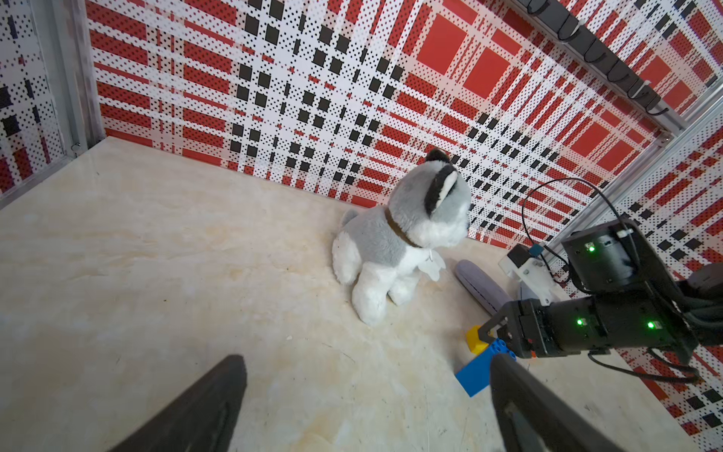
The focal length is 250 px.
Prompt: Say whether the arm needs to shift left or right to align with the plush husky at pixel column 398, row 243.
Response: right

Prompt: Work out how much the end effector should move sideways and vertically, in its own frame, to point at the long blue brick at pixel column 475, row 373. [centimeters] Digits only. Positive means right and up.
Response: 15.0, -24.1

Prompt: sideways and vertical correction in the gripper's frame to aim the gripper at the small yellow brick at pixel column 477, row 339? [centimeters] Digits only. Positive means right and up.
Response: 18.3, -25.8

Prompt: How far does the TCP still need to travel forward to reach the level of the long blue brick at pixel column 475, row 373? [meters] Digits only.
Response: 0.160

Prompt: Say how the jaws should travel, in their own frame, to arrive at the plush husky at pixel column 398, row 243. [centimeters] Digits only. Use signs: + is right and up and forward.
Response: 4.6, -9.2, 23.5

